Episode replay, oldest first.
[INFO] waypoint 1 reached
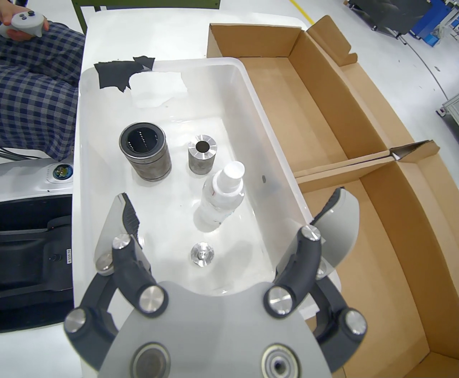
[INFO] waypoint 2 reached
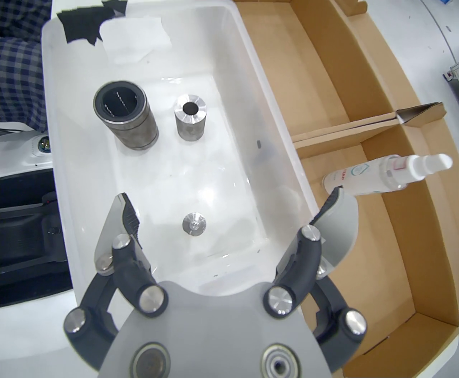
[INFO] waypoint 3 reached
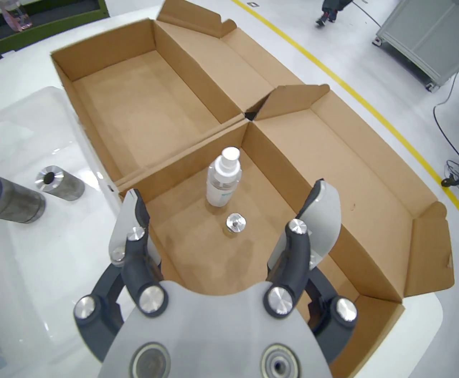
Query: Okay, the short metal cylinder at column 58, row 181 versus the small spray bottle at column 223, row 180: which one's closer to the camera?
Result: the small spray bottle
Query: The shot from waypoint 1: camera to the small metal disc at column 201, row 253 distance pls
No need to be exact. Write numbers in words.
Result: twenty-two centimetres
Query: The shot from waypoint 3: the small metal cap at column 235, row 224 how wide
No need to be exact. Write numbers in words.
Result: three centimetres
